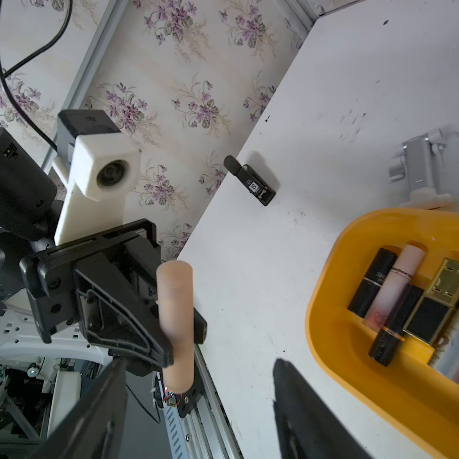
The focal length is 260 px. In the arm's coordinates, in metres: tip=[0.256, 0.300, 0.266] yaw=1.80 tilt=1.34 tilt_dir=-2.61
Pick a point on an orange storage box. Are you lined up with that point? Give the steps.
Orange storage box: pixel (453, 423)
Where the gripper would land if lowered vertically: (410, 425)
Error right in the picture ≈ 0.013 m
Error up in the picture ≈ 0.004 m
Picture right, in the arm's axes = (cos(yaw), sin(yaw)) = (cos(1.80), sin(1.80)) = (-0.227, 0.974)
Picture up, in the arm's axes = (-sin(yaw), cos(yaw)) = (-0.974, -0.227)
Move = error right · picture right + error up · picture up = 0.013 · (-0.227, 0.974) + 0.004 · (-0.974, -0.227) = (-0.007, 0.012) m
Goal = tip + move = (0.256, 0.300) + (-0.007, 0.012) = (0.249, 0.312) m
Length of the move = √((-0.007)² + 0.012²) = 0.014 m
Lined up (within 0.02 m)? 0.014 < 0.02, so yes
